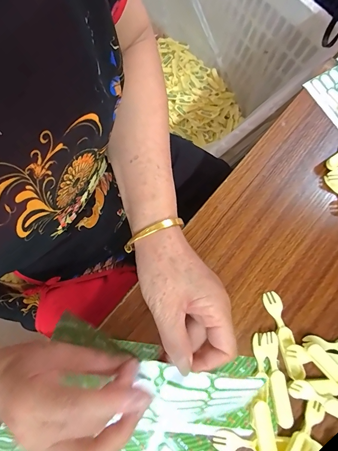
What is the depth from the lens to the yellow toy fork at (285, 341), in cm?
35.5
